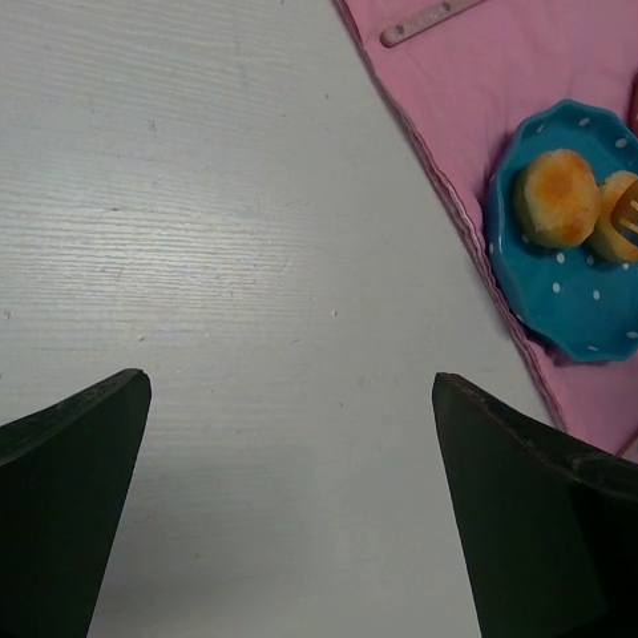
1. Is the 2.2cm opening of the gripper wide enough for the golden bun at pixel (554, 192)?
Nope.
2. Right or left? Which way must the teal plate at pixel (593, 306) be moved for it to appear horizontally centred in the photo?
Left.
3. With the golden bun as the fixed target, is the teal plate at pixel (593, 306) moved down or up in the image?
Up.
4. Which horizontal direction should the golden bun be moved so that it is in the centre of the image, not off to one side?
Left.
